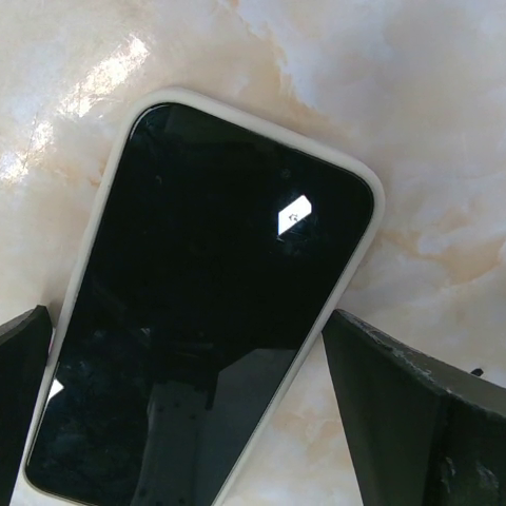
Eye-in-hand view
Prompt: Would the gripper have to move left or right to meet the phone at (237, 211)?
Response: Right

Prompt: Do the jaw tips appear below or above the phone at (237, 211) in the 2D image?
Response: Below

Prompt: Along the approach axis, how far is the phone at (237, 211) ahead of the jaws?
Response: 0.013 m

